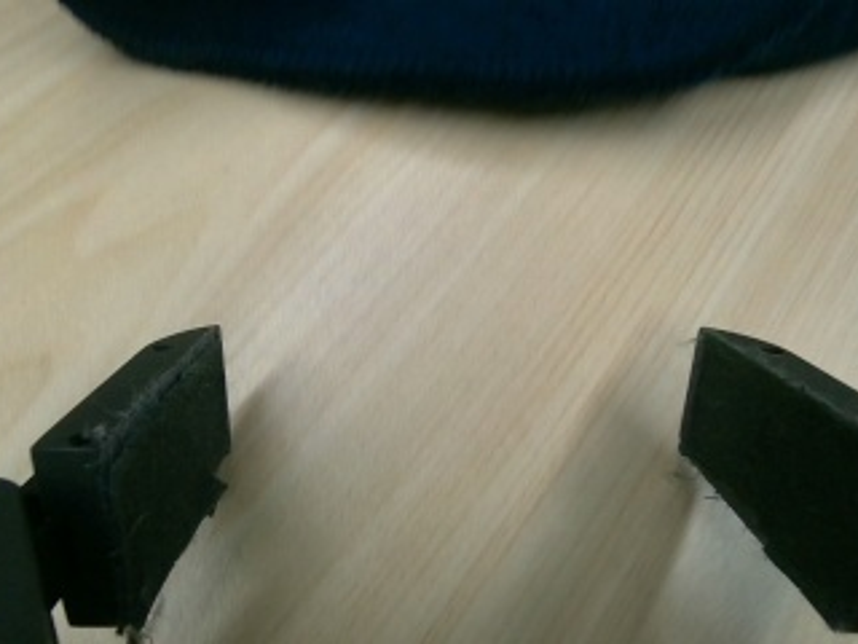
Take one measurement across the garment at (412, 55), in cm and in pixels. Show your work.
Physical span ~ 17.2 cm
Edge pixels: (130, 55), (837, 55)
Span in the image = 837 - 130 = 707 px
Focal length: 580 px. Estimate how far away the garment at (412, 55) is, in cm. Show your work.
Depth = focal length * physical span / span in the image = 580 * 17.2 / 707 = 14.1 cm
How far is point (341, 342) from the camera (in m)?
0.114
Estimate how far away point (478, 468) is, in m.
0.105
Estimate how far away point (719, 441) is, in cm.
8.4
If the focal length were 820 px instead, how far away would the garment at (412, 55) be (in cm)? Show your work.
Depth = focal length * physical span / span in the image = 820 * 17.2 / 707 = 19.9 cm
